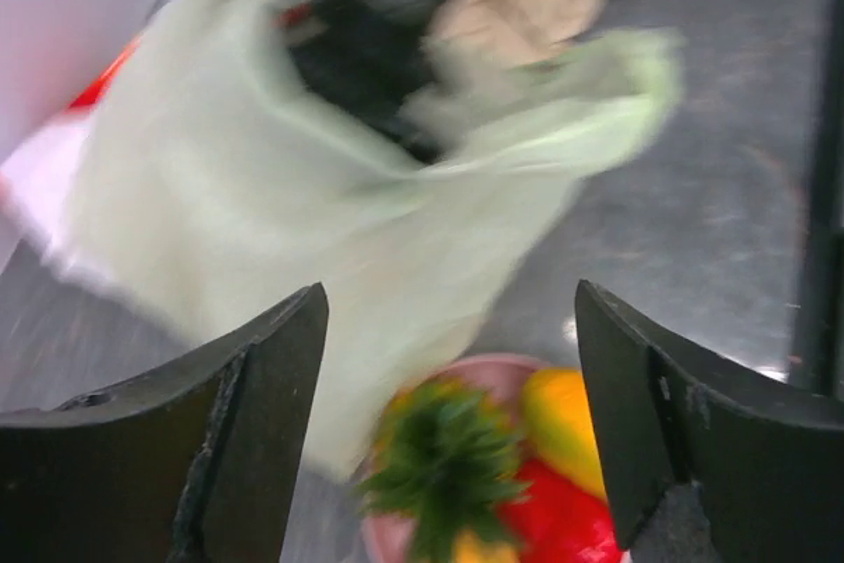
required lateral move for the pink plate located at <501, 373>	Right
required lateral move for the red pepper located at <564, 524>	Right
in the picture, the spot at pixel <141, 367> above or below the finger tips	Below
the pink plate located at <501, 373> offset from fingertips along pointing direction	0.11 m
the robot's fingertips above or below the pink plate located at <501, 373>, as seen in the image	Above
